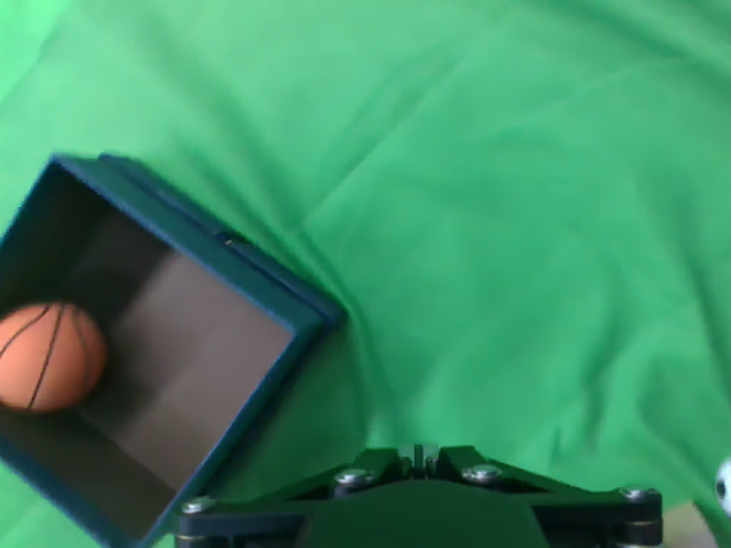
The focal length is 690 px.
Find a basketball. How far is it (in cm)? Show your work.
Position in the image: (40, 355)
Edges: (41, 303), (41, 411)
Apparent size = 411 - 303 = 108 px
Real size ≈ 5.8 cm
Distance from the camera = focal length · real size / apparent size = 690 · 5.8 / 108 = 37.1 cm
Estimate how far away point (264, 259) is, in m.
0.393
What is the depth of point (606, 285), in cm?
38.4
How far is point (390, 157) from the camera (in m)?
0.401
